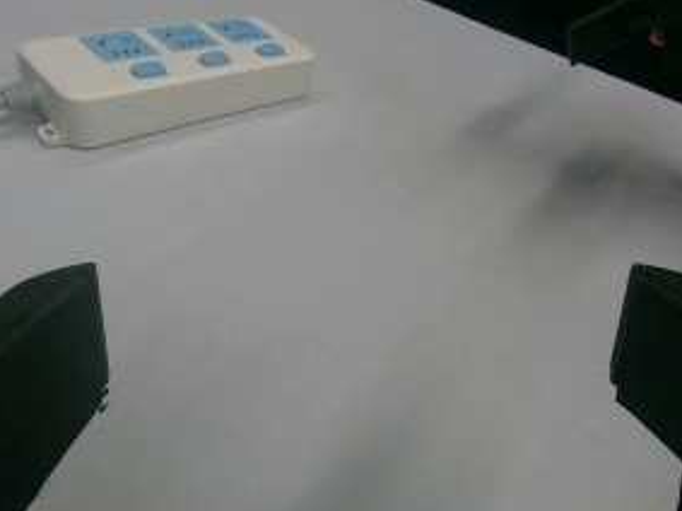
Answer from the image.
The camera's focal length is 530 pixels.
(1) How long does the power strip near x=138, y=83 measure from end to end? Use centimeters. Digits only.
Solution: 16.3
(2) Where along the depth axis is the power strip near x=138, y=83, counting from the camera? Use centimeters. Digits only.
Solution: 26.7
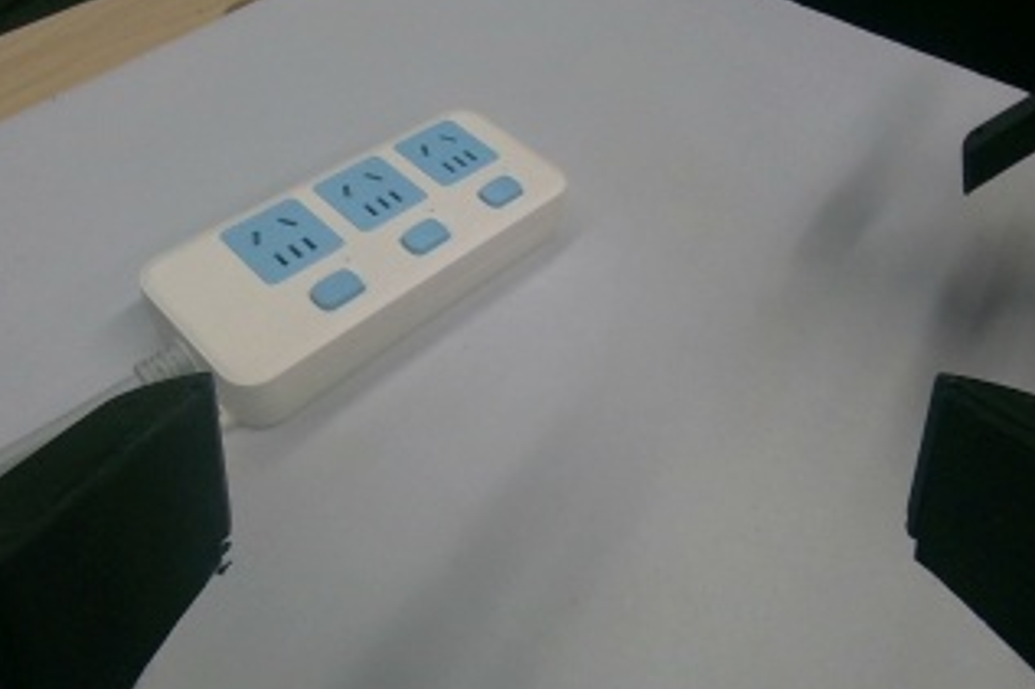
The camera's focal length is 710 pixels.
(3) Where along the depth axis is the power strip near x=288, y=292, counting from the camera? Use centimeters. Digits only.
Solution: 24.9
